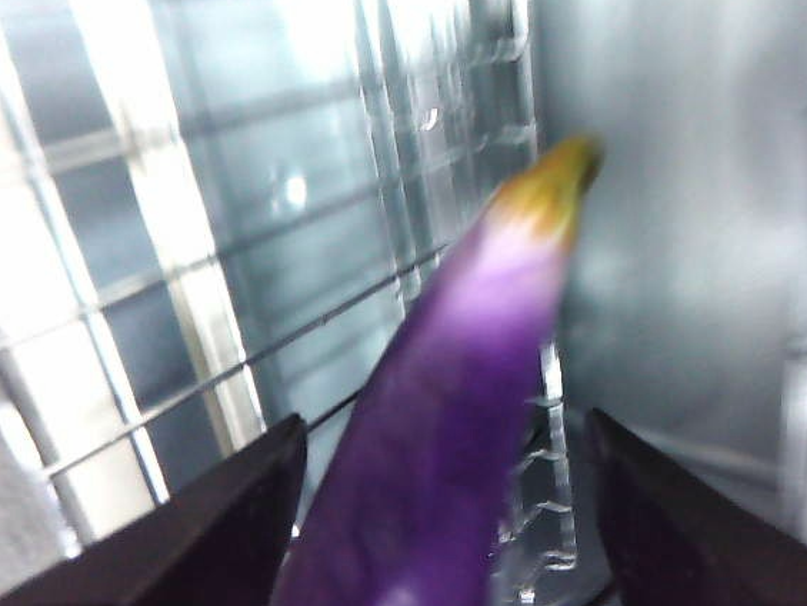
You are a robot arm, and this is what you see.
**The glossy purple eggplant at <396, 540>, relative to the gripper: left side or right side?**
Left, no doubt.

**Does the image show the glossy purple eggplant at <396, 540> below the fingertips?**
Yes.

